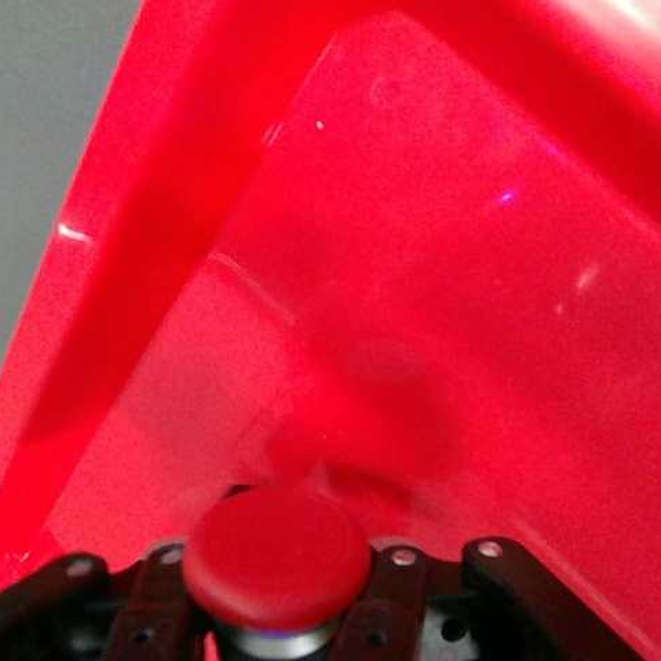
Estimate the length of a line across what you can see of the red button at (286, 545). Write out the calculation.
Physical span ≈ 3.4 cm
Edges: (227, 637), (318, 496)
Apparent span = sqrt((318 - 227)^2 + (637 - 496)^2) = 168 px
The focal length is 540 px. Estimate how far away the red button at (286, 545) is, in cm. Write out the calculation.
Depth = focal length * physical span / apparent span = 540 * 3.4 / 168 = 10.9 cm
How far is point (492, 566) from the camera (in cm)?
10.5
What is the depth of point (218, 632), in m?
0.097
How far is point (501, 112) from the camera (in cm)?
10.7
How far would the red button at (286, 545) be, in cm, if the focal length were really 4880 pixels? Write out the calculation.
Depth = focal length * physical span / apparent span = 4880 * 3.4 / 168 = 98.8 cm
